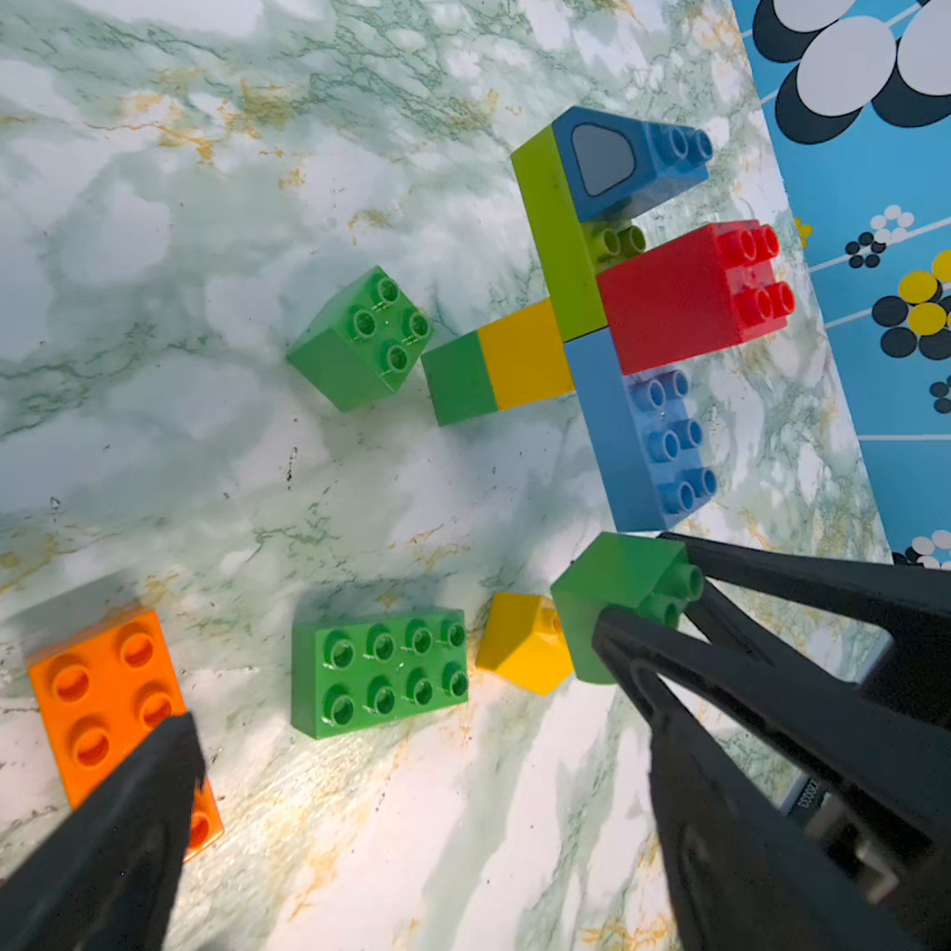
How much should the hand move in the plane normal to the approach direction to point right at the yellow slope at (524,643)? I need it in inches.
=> 1.8 right, 3.8 down
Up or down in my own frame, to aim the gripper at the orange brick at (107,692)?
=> down
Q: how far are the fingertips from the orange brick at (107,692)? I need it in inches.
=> 4.1
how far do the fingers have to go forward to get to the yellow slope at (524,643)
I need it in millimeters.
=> 111
